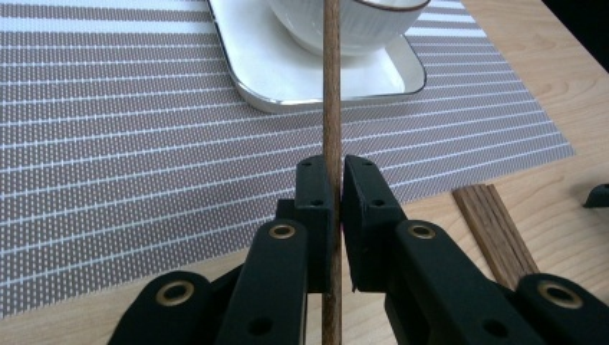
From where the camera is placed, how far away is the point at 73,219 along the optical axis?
138 millimetres

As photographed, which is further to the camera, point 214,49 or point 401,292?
point 214,49

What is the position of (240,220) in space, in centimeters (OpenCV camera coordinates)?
(-3.3, 2.5, 16.1)

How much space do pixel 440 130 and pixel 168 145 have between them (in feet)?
0.633

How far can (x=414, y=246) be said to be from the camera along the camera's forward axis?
0.220 ft

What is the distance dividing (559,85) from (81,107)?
432 millimetres

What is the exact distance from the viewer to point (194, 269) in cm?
14.4

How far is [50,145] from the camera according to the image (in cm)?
15.0

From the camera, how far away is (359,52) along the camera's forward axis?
8.10 inches

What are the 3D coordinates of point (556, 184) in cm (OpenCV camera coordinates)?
(20.7, 1.0, 25.4)

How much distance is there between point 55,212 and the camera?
0.451ft

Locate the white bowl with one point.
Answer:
[345, 25]

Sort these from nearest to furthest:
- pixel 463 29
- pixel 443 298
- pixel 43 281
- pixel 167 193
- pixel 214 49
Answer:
1. pixel 443 298
2. pixel 43 281
3. pixel 167 193
4. pixel 214 49
5. pixel 463 29

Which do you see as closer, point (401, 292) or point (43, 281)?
point (401, 292)

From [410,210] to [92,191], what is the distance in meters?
0.174

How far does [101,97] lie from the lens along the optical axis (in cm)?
16.9

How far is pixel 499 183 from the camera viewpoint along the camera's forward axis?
23.3 centimetres
